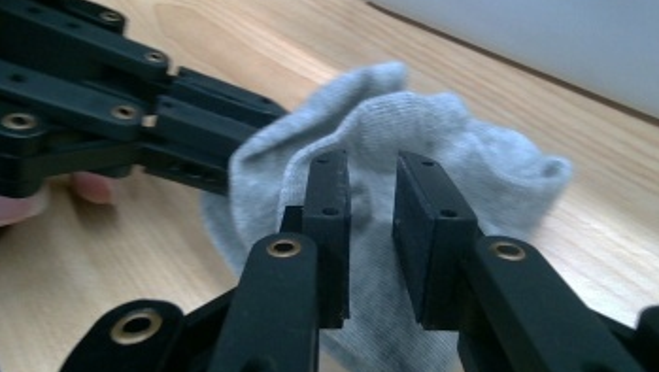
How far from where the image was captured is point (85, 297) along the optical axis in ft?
0.47

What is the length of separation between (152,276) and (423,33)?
0.15 metres

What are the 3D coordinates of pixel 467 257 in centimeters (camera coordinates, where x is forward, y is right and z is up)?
(7.1, 2.4, -1.2)

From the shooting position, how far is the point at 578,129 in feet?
0.48

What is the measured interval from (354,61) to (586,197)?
10.8 centimetres

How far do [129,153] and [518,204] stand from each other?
96 mm

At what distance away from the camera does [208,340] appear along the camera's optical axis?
0.201 ft

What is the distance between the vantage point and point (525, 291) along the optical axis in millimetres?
57

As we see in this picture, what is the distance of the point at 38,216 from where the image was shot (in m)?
0.17

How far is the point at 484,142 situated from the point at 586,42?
0.07m

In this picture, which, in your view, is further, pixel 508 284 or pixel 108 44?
pixel 108 44

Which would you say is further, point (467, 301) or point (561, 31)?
point (561, 31)

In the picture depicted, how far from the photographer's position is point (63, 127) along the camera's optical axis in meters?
0.09

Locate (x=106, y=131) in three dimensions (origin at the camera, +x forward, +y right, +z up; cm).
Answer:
(9.4, -5.1, 1.3)

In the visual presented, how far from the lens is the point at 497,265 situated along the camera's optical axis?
64 millimetres

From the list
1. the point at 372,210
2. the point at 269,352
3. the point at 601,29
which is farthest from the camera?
the point at 601,29

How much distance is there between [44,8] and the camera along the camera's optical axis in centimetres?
10.6

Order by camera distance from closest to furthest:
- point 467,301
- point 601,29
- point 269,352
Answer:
1. point 269,352
2. point 467,301
3. point 601,29

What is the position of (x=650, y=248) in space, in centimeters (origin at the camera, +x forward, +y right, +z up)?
(12.2, 9.7, -1.9)

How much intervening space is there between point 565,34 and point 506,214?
81mm

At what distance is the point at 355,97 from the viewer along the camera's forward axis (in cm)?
10.0

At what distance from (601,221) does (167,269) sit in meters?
0.14

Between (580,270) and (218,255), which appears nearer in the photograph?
(580,270)
